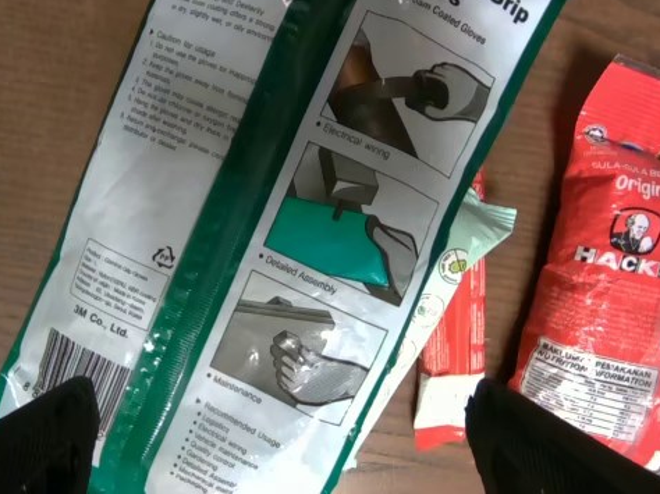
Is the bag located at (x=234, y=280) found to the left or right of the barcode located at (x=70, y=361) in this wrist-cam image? Right.
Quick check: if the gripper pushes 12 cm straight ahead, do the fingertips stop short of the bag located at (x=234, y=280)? No.
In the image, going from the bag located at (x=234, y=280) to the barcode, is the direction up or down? Down.
